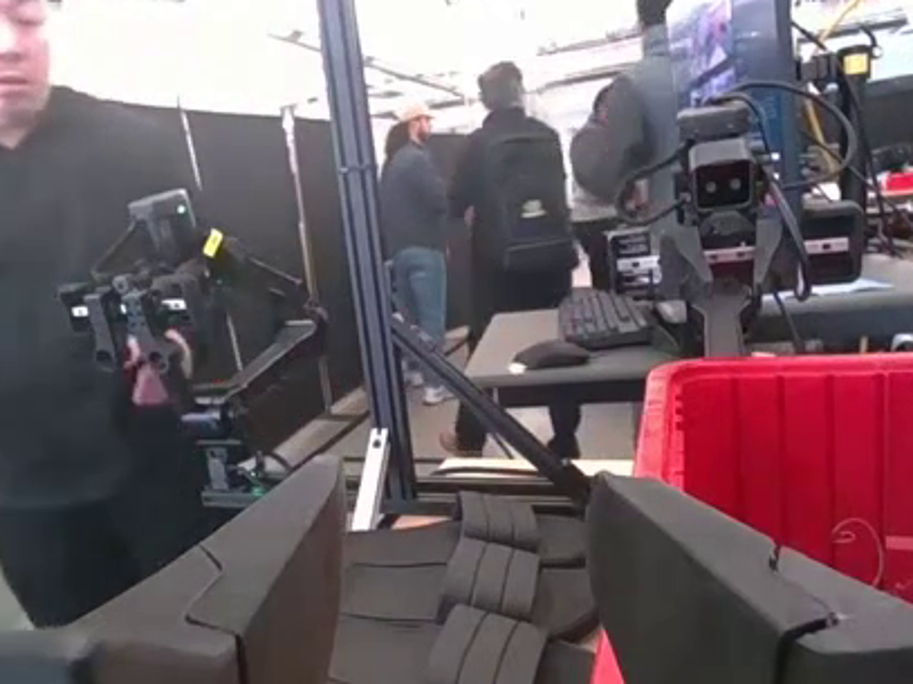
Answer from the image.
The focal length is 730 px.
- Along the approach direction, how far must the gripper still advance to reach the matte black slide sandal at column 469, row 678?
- About 27 cm
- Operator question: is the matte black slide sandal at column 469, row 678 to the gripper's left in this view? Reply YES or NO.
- NO
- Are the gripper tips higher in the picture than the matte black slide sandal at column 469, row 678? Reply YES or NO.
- YES
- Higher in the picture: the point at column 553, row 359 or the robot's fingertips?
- The point at column 553, row 359
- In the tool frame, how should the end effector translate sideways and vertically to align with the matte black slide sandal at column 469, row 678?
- 4 cm right; 31 cm down
